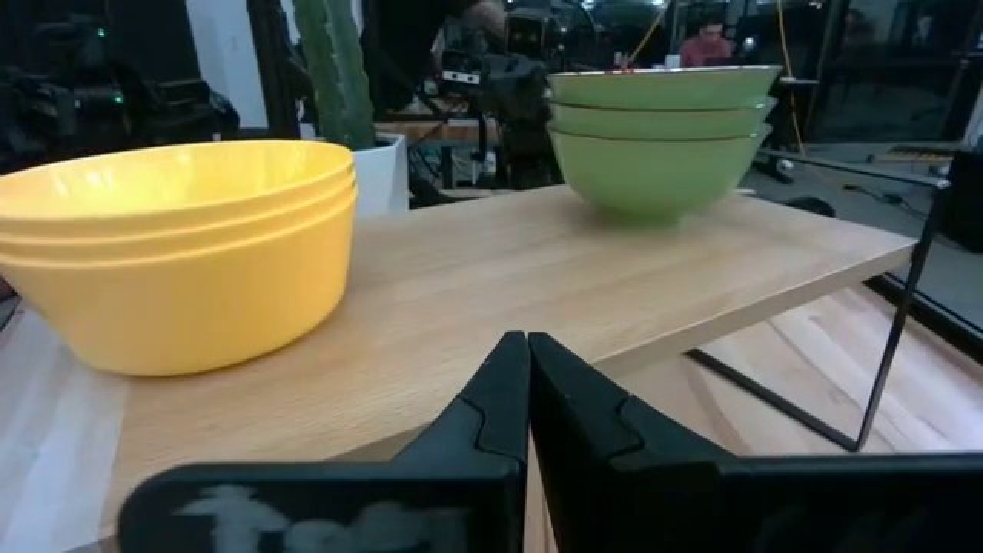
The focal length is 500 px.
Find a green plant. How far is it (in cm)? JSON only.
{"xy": [326, 22], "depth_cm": 55.8}
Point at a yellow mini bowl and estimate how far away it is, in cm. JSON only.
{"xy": [169, 315], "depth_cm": 14.3}
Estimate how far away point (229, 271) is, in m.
0.144
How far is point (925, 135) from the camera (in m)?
4.265
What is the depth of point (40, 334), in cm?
19.2
